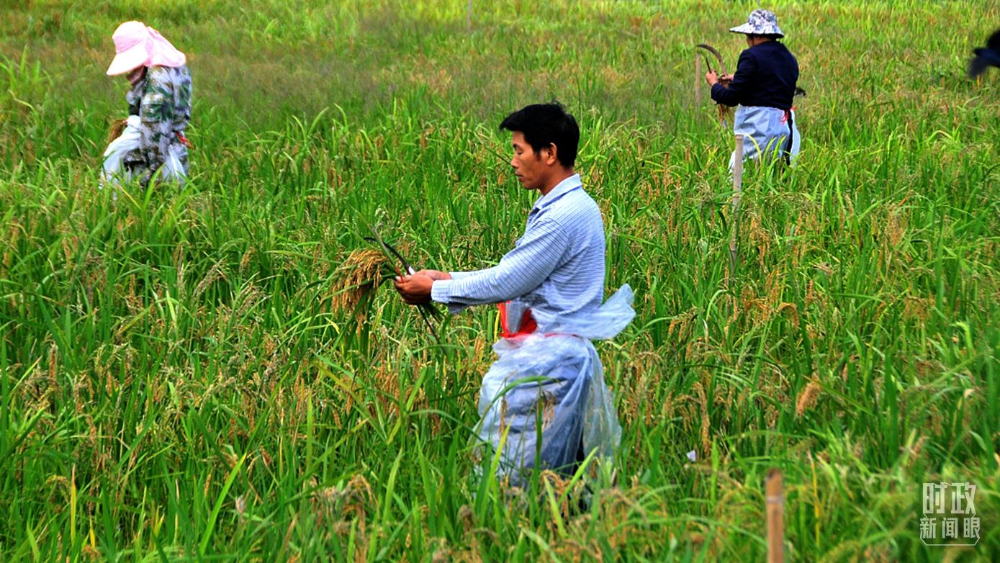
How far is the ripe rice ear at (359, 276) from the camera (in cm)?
598.0
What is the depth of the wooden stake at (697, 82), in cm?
1516.4
